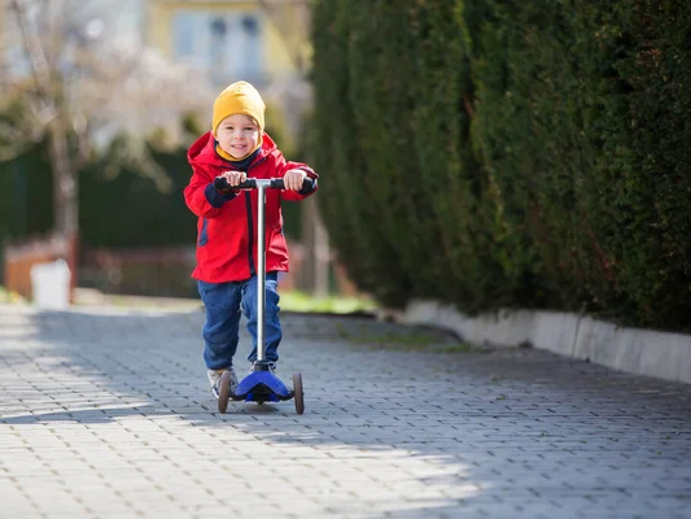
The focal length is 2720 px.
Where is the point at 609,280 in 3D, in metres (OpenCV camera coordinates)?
(1.70, 0.14, 17.53)

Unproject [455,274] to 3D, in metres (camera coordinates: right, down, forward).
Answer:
(0.93, 0.13, 23.04)

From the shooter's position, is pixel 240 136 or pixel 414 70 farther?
pixel 414 70

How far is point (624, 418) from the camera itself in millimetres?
13375

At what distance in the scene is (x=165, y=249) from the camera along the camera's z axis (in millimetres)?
63484

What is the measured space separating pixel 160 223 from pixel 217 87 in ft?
45.6

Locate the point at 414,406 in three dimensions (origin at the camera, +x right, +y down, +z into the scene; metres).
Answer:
(0.36, 0.77, 14.17)

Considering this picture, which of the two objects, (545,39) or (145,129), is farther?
(145,129)

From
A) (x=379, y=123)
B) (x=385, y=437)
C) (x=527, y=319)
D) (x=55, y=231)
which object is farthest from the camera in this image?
(x=55, y=231)

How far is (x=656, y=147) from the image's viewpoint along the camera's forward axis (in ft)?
49.6

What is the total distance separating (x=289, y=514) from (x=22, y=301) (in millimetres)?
30195

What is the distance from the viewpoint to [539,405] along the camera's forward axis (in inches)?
563

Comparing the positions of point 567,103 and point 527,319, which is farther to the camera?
point 527,319

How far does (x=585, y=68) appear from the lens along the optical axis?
54.5 feet

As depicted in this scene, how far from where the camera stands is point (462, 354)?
65.7 feet

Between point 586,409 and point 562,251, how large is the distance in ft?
15.2

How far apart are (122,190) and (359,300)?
88.9ft

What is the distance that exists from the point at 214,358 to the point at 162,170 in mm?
49313

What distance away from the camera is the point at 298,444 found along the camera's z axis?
11755 mm

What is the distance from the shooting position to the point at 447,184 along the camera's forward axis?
22338 mm

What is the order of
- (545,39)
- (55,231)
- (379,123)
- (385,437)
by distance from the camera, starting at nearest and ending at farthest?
(385,437) → (545,39) → (379,123) → (55,231)

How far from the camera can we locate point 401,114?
967 inches

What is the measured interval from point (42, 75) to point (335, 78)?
30.1 meters
